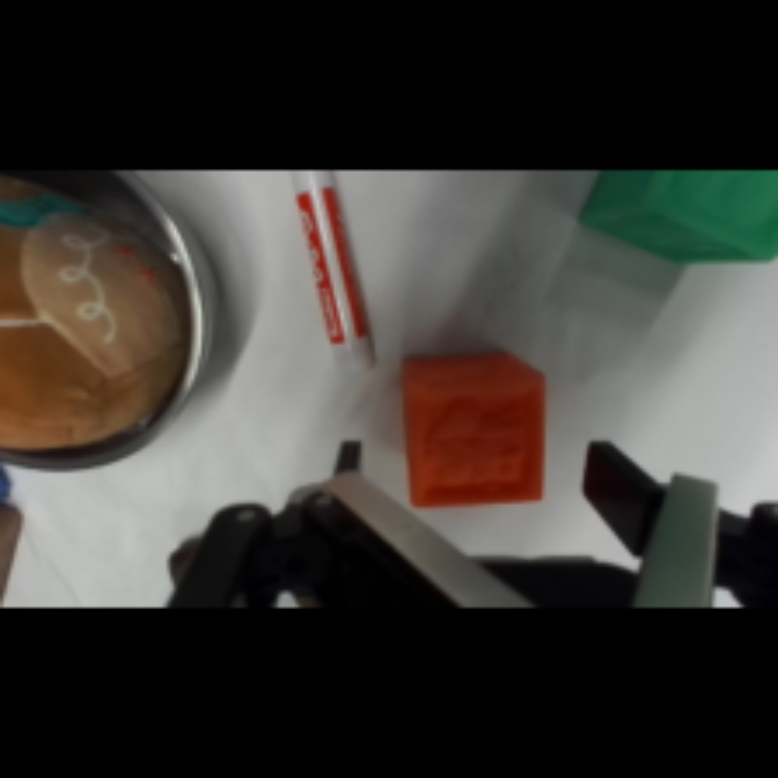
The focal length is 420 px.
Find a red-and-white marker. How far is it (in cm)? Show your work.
Location: (335, 265)
Opposite edges: (315, 273), (352, 264)
Span in pixels = sqrt((352 - 315)**2 + (273 - 264)**2) = 38 px
Physical span ~ 1.7 cm
Distance = focal length * physical span / span in pixels = 420 * 1.7 / 38 = 18.8 cm
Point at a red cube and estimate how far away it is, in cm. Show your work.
Location: (474, 428)
Opposite edges: (404, 428), (543, 428)
Span in pixels = 543 - 404 = 139 px
Physical span ~ 5.6 cm
Distance = focal length * physical span / span in pixels = 420 * 5.6 / 139 = 16.9 cm
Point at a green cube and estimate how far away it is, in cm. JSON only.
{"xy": [685, 213], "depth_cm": 14.8}
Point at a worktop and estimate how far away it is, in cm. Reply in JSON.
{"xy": [262, 470], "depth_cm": 23.0}
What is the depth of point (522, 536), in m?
0.242
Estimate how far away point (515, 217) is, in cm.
19.6
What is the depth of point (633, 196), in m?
0.154
